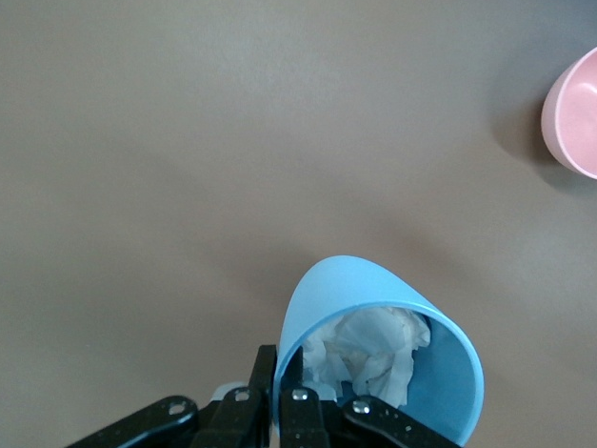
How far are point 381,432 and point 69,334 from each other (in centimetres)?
44.7

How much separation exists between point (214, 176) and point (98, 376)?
0.918ft

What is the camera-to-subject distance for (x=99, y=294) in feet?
1.384

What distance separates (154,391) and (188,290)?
0.137 metres

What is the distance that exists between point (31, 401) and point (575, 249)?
673 mm

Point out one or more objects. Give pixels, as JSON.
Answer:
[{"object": "cup", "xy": [385, 309]}]

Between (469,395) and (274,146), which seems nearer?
(469,395)

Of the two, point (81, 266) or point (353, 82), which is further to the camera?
point (81, 266)

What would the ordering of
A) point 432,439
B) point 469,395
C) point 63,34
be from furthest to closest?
point 63,34 → point 469,395 → point 432,439

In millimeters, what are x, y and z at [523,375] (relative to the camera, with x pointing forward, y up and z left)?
(453, -189, -282)

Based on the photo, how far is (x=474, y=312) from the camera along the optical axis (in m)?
0.437

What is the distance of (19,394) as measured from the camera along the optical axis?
17.33 inches

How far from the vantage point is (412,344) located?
18.2cm

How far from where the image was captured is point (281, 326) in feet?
1.426

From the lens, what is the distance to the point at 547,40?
387 millimetres

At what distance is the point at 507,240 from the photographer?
0.423 m

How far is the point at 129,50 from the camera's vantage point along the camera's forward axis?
0.379 m

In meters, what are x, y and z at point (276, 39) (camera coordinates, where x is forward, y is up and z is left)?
(0.381, 0.190, 0.022)
